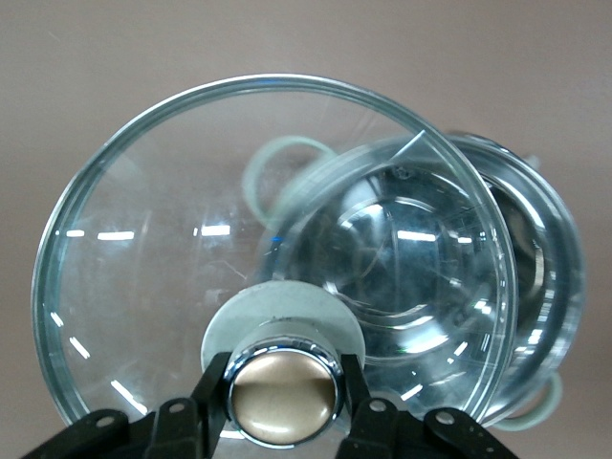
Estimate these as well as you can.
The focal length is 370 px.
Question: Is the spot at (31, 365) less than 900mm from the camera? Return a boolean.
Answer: true

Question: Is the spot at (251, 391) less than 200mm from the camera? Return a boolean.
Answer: true

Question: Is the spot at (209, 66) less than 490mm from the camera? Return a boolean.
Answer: true

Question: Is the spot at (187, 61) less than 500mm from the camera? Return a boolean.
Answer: true

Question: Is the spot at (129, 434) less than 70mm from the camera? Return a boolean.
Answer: false

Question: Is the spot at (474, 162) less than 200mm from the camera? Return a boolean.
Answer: false

